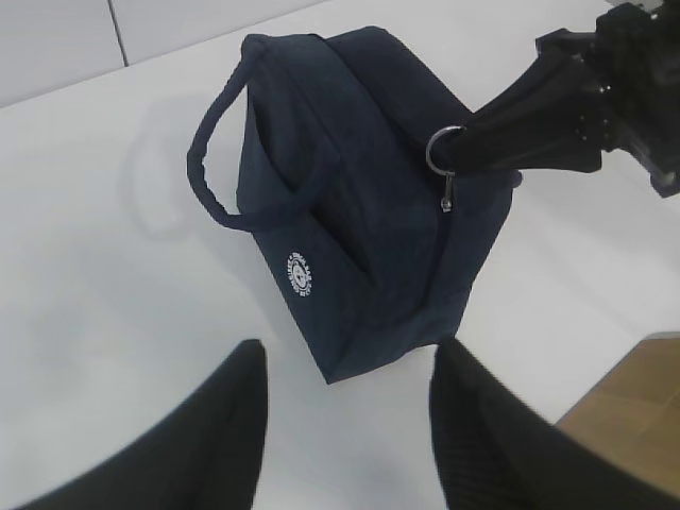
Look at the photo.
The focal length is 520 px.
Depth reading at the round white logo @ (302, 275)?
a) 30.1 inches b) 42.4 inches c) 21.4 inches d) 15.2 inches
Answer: d
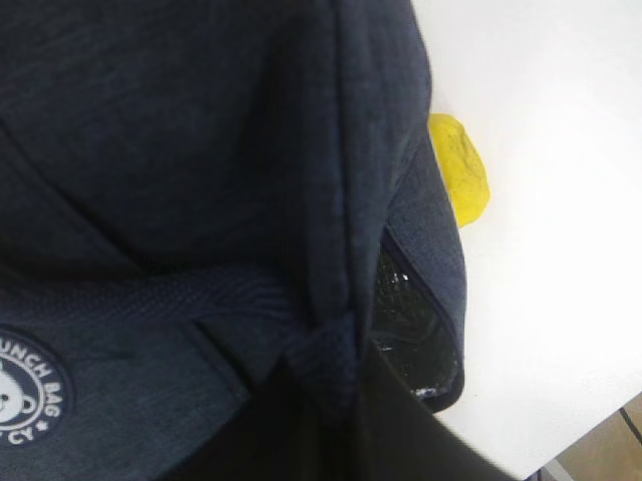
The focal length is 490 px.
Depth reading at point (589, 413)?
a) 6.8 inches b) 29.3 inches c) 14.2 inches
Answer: c
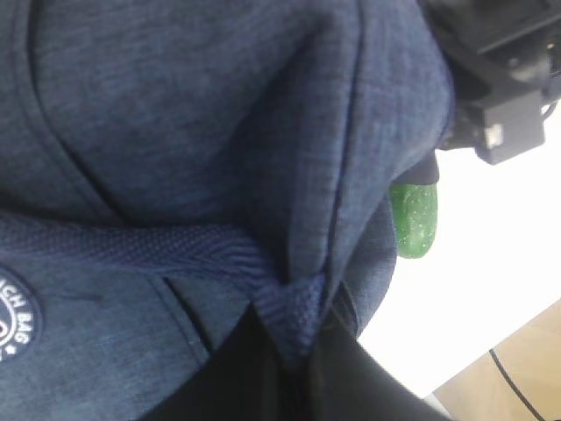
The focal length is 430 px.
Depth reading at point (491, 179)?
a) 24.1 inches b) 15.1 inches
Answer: b
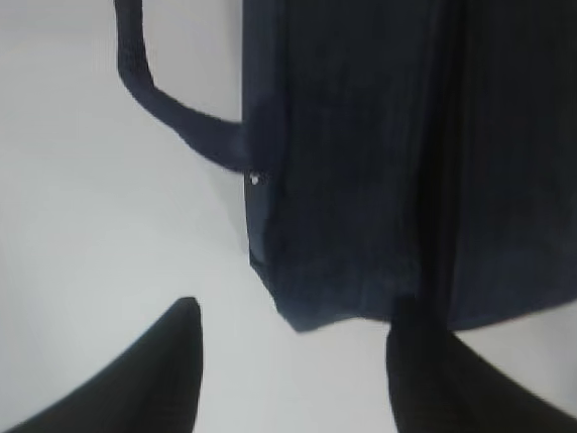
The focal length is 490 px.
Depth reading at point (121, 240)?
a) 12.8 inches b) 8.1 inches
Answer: a
